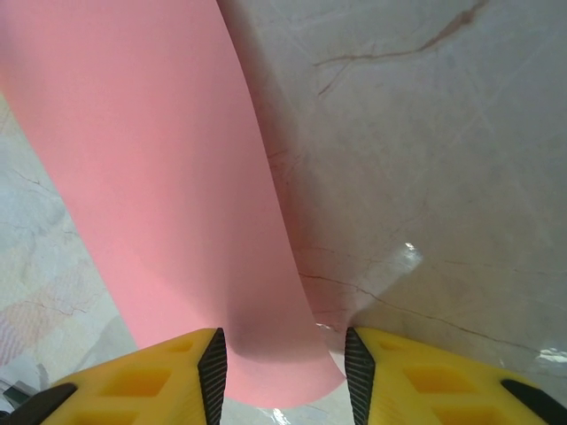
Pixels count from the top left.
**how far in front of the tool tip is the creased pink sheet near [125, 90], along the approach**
around 26 mm

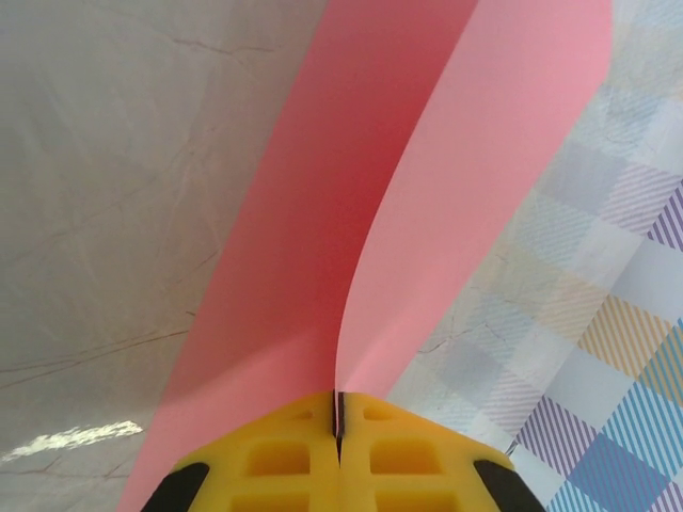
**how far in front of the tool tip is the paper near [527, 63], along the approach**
around 69 mm

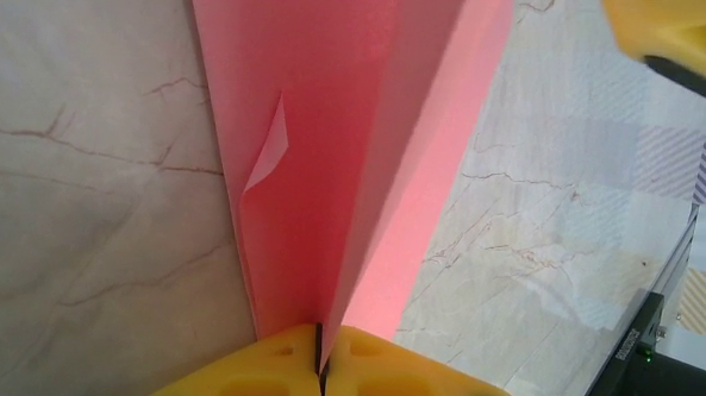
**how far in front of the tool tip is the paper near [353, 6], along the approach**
around 22 mm

